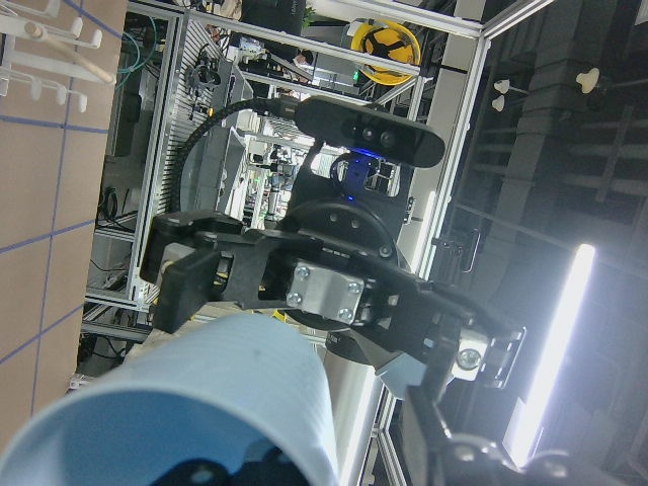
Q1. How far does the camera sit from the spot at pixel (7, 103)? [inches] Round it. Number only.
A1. 31

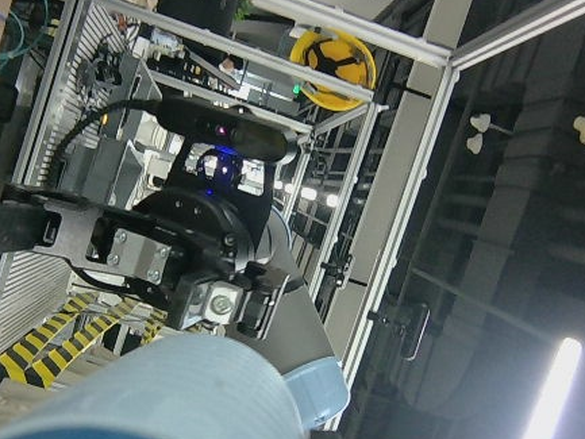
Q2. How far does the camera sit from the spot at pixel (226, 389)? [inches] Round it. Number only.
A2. 5

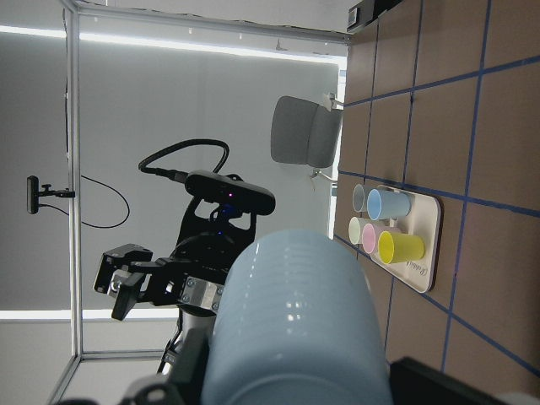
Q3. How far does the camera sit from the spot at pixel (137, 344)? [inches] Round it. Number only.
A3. 64

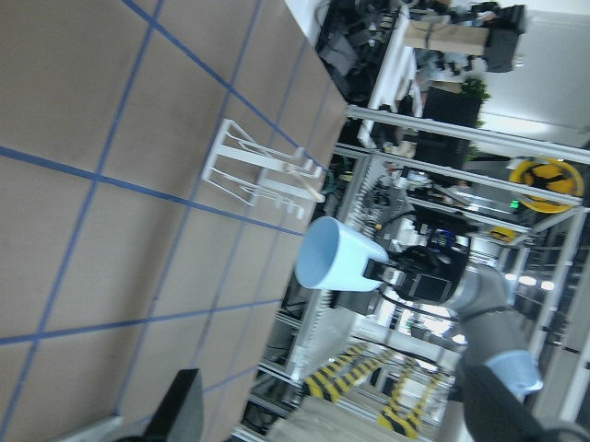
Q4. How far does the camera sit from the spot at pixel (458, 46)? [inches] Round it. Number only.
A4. 83

